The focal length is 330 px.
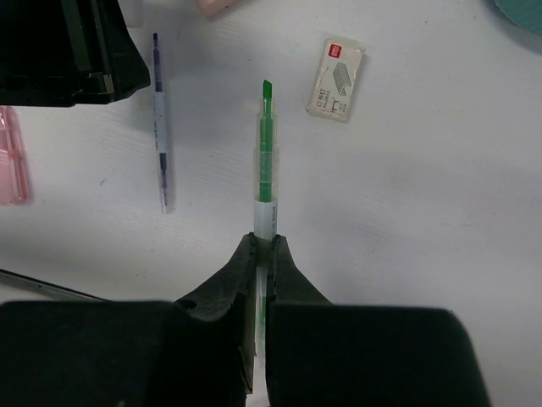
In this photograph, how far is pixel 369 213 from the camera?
0.930 ft

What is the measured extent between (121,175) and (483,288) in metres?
0.334

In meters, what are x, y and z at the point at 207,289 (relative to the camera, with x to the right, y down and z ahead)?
(-0.019, 0.023, 0.087)

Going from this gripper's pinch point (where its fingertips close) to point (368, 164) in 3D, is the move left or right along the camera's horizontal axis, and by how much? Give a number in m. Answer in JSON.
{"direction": "right", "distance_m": 0.081}

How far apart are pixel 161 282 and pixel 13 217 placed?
0.480 feet

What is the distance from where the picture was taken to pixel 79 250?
0.990 feet

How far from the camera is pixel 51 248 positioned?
0.303 meters

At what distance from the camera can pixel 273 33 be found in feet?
0.848

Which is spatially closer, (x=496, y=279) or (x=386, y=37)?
(x=386, y=37)

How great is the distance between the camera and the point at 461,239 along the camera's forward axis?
0.284 meters

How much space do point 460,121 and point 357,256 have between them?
0.139 meters

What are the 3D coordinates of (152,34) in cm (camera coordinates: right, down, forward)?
(-10.0, -13.3, 26.2)

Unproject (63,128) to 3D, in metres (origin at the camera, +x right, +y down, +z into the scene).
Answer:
(-0.183, -0.062, 0.280)

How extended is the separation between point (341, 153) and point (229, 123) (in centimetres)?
9.5

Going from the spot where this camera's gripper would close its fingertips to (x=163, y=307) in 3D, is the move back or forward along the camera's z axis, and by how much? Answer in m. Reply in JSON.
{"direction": "back", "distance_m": 0.114}

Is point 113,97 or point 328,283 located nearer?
point 113,97

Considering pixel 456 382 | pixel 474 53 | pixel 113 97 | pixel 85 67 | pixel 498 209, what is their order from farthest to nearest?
1. pixel 498 209
2. pixel 474 53
3. pixel 113 97
4. pixel 85 67
5. pixel 456 382

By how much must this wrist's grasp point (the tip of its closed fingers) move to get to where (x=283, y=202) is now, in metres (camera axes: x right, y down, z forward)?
(0.010, -0.018, 0.136)

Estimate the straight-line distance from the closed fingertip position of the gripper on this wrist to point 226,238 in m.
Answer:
0.150

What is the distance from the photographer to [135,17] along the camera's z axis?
25.9 centimetres

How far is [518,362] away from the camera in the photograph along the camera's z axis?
0.305m

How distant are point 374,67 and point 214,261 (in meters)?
0.211

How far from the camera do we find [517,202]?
27.6 centimetres

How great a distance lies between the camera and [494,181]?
0.273 metres

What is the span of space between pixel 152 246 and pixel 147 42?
0.171m

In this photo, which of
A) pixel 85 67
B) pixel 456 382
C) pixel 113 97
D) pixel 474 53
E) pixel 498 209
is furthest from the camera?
pixel 498 209
